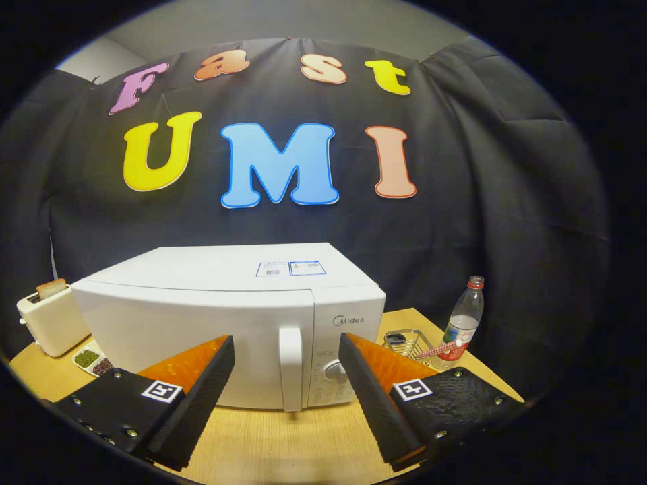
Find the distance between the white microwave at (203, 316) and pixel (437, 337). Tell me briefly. That's roughly 18.4 inches.
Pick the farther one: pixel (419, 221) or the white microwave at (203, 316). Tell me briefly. The more distant is pixel (419, 221).
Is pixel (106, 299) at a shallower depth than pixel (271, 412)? yes
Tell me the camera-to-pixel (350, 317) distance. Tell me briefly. I'd estimate 7.3 inches.
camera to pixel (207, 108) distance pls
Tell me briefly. Looks like 20.4 inches.
